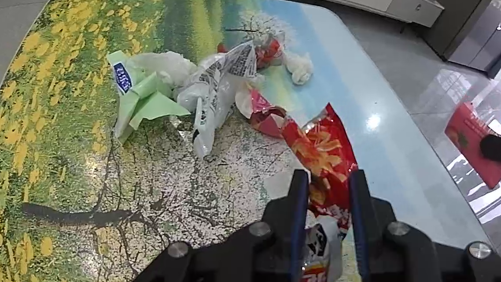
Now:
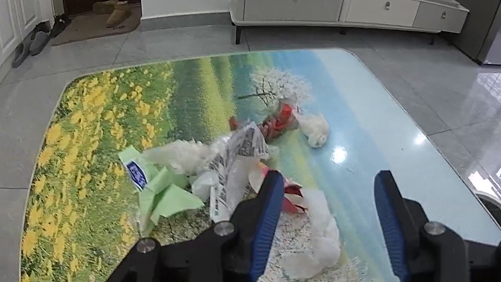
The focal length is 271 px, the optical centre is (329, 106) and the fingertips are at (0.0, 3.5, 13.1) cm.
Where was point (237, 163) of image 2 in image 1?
[226, 80]
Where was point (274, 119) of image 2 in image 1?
[262, 50]
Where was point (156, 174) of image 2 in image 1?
[144, 78]
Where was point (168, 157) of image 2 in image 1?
[159, 64]
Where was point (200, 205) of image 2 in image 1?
[185, 114]
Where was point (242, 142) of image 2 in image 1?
[236, 59]
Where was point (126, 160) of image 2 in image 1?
[114, 61]
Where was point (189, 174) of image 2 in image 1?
[175, 86]
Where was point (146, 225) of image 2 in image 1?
[122, 131]
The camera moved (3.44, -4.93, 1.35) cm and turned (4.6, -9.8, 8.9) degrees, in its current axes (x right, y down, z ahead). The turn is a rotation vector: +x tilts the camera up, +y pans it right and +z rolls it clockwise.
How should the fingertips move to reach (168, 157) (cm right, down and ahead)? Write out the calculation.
In image 1: (159, 64)
Lens distortion: large, but it has little effect on this depth
Without the rotation = (159, 64) rotated by (-4.6, 9.8, -8.9) degrees = (216, 110)
Shift in x = 216 - 168 = 48 px
Pixels from centre = 216 - 329 = -113 px
Depth = (focal length * move right - pixels from centre * move ahead) / shift = (271 * 3.44 - (-113) * 1.35) / 48 = (932.24 - (-152.55)) / 48 = 1084.79 / 48 = 22.6 cm
Right of the camera ≈ -15.6 cm
Down from the camera ≈ 4.9 cm
Offset = (right, down, depth) - fingertips = (-15.6, 4.9, 22.6) - (0.0, 3.5, 13.1) = (-15.6, 1.4, 9.5) cm
Between the fingers? no
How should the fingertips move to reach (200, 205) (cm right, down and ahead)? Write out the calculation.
In image 1: (185, 114)
Lens distortion: too large to triangulate
Depth by eye ≈ 21.4 cm
Right of the camera ≈ -11.7 cm
Down from the camera ≈ 9.0 cm
Offset = (right, down, depth) - fingertips = (-11.7, 9.0, 21.4) - (0.0, 3.5, 13.1) = (-11.7, 5.5, 8.3) cm
Between the fingers? no
